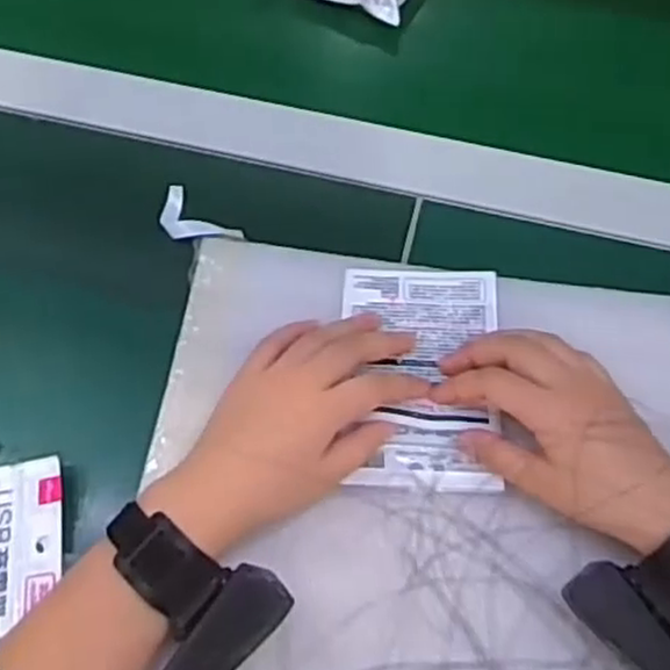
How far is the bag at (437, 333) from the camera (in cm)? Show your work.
Endpoints: (422, 269), (422, 488)
Actual span ≈ 13.4 cm
Span in the image = 488 - 269 = 219 px
Focal length ≈ 850 px
Distance = focal length · actual span / span in the image = 850 · 13.4 / 219 = 52.0 cm
